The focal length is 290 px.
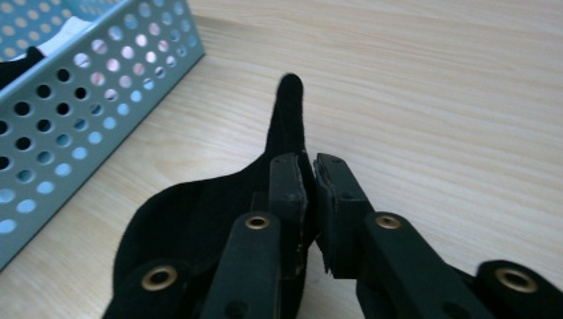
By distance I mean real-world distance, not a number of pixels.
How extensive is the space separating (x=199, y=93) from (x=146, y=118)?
0.05 metres

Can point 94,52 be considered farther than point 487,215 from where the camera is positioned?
Yes

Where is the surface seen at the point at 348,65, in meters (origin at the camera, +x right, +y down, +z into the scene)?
(0.059, -0.082, 0.250)

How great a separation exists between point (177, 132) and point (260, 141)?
0.07 metres

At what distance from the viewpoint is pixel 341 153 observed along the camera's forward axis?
0.20m

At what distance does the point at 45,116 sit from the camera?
17.7 cm

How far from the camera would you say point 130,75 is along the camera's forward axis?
219mm

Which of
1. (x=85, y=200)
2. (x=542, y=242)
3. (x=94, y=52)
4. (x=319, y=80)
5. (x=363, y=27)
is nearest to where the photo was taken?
(x=542, y=242)

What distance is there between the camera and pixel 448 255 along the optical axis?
15.7 cm

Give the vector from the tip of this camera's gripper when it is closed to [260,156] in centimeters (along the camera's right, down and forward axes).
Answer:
(-2.3, -1.1, 9.7)

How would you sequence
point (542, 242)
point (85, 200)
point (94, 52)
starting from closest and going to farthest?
point (542, 242) < point (94, 52) < point (85, 200)

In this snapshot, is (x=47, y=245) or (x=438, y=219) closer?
(x=438, y=219)

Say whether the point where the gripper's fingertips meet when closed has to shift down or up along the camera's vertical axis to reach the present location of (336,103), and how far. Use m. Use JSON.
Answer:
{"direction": "up", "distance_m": 0.054}

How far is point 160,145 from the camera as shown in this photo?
230 mm

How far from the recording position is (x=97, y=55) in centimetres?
19.3

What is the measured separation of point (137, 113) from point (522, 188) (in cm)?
27.8

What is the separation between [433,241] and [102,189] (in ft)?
0.74

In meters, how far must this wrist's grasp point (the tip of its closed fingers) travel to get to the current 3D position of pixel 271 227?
0.04

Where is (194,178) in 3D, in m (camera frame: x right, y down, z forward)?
(-0.062, 0.013, 0.207)

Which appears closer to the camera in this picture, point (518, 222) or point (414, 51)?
point (518, 222)

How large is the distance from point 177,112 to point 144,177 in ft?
0.21

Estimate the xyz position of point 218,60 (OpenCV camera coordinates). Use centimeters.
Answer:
(-6.0, -9.7, 28.0)

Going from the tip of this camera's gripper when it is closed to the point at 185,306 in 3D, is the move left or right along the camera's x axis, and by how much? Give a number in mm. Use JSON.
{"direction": "left", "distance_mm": 27}

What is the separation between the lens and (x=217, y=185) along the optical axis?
7.87 inches

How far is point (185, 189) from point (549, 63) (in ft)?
0.95

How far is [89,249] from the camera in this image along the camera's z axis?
18.8 centimetres

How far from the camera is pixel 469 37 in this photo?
24.8cm
